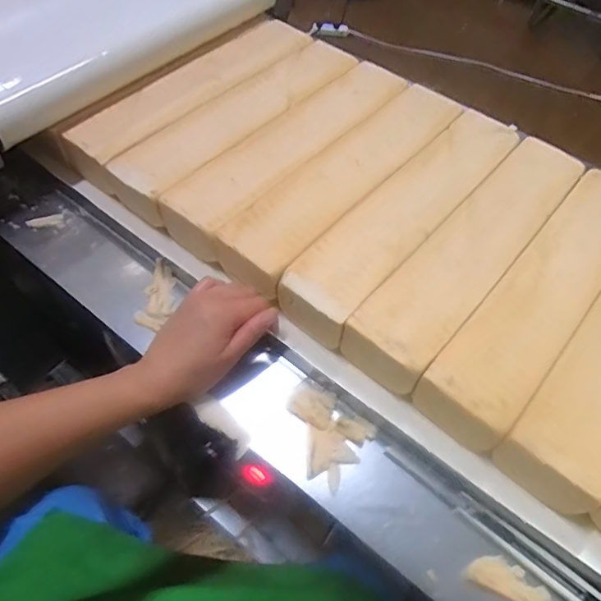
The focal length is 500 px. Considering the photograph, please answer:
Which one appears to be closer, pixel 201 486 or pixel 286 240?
pixel 286 240

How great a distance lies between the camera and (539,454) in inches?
14.81

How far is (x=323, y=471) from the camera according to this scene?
39.9 cm

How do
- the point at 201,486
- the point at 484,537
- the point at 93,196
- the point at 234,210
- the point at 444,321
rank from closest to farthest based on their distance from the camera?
1. the point at 484,537
2. the point at 444,321
3. the point at 234,210
4. the point at 93,196
5. the point at 201,486

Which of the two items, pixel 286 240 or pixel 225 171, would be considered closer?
pixel 286 240

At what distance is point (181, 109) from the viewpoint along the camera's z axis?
0.58m

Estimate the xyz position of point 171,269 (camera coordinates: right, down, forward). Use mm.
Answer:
(-127, -30, 495)

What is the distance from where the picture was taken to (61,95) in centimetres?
53.0

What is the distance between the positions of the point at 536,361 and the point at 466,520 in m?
0.14

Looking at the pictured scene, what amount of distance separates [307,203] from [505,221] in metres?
0.20

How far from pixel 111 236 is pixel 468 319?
0.37 meters

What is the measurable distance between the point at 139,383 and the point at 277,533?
891 millimetres

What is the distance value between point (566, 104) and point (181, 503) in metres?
2.17

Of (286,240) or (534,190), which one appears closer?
(286,240)

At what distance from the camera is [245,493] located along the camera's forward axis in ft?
3.84

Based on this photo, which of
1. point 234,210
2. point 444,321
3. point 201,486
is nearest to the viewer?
point 444,321

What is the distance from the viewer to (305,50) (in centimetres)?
68.0

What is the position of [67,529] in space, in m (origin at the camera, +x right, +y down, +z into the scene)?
(-0.275, 0.270, 0.595)

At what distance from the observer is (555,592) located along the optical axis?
1.192 ft

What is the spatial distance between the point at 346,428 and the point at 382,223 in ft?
0.67

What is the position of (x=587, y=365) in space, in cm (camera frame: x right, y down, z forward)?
(24.0, 5.5, 42.1)

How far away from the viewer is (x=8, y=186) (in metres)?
0.57

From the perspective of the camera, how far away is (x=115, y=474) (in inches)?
46.75
